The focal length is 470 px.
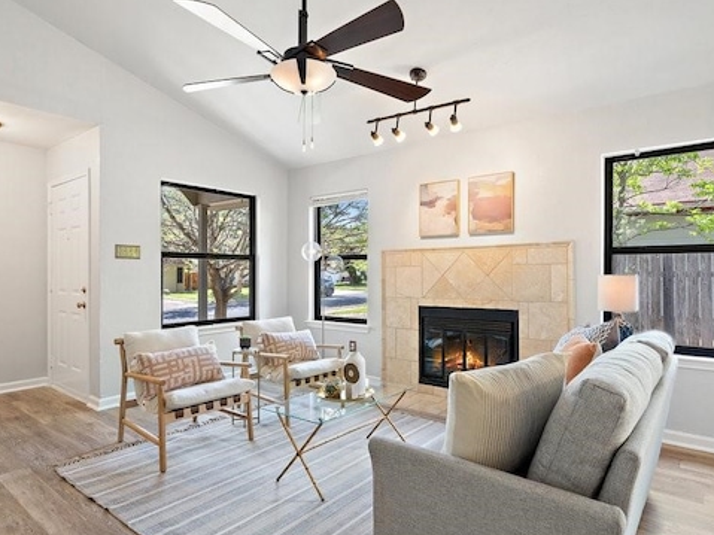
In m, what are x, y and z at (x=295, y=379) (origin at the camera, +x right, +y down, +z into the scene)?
(-0.49, 0.91, 3.82)

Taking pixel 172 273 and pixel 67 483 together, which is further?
pixel 172 273

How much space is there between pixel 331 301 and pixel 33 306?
3.20m

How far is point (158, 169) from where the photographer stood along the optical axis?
4.71 meters

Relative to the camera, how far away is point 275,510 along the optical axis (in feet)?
7.98

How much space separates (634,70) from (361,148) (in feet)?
8.63

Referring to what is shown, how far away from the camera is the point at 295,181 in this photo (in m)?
5.90

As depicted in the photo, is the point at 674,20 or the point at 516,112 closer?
the point at 674,20

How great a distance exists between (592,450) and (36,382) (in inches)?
221

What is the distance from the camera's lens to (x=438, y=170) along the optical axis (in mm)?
4624

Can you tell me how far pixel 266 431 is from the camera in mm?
3588

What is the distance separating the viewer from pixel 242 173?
5.46m

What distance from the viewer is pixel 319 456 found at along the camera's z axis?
121 inches

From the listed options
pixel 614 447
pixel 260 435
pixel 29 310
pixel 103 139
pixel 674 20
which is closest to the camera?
pixel 614 447

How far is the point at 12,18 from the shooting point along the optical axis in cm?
383

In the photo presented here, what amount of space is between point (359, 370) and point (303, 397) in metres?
0.42

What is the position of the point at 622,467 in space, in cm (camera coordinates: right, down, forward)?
(74, 56, 127)

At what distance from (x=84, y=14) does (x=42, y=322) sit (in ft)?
10.4

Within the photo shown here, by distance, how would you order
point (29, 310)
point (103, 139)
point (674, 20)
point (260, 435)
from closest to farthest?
1. point (674, 20)
2. point (260, 435)
3. point (103, 139)
4. point (29, 310)

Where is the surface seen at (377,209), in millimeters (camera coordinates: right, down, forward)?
(233, -632, 5101)

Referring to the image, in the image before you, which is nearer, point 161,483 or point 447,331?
point 161,483

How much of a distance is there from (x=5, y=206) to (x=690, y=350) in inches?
251

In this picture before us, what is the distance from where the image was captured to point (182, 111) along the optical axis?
490cm
